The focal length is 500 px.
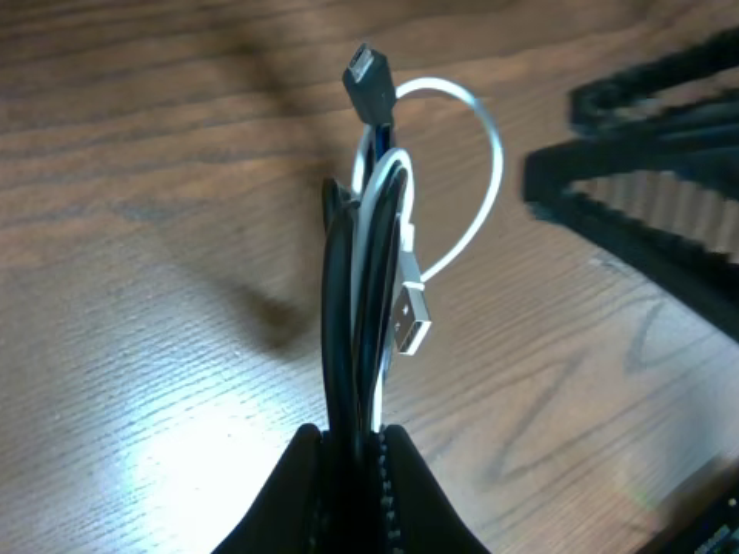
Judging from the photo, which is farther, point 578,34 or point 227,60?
point 578,34

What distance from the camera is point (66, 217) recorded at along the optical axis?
0.20 meters

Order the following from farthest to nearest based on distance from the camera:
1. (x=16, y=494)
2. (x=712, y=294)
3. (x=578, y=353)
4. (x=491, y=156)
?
1. (x=578, y=353)
2. (x=491, y=156)
3. (x=16, y=494)
4. (x=712, y=294)

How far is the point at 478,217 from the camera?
295mm

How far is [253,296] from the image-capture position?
24.3 centimetres

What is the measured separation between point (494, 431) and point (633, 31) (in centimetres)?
27.7

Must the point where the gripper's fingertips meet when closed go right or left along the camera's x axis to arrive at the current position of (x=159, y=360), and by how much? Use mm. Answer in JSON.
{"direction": "left", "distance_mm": 93}

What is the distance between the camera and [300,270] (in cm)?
25.2

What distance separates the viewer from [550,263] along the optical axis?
0.33 meters

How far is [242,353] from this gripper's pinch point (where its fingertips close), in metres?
0.16

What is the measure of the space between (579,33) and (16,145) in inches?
12.29

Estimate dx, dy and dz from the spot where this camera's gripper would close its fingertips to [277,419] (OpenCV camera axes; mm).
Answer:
(-44, 40, 162)

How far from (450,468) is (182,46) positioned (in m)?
0.27

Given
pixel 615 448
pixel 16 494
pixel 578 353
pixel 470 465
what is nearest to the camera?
pixel 16 494

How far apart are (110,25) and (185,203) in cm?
7.8

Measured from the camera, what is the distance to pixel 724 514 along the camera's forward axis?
429mm

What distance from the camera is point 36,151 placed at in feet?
0.65

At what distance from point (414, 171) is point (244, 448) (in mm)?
171

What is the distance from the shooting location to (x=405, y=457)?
7.8 cm

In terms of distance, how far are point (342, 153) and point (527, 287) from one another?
0.15 m

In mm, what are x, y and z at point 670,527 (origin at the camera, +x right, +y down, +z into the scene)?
(251, 209, 421)

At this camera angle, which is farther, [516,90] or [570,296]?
[570,296]

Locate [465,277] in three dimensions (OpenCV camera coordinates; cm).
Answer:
(5.7, 0.1, 29.8)

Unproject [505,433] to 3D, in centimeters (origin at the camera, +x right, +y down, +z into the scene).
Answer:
(8.8, 10.2, 32.7)

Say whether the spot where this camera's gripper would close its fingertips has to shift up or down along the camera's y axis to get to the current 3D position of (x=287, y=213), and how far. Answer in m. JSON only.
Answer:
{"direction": "up", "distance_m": 0.065}

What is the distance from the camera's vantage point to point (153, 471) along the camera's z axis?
0.764ft

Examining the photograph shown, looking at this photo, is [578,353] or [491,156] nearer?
[491,156]
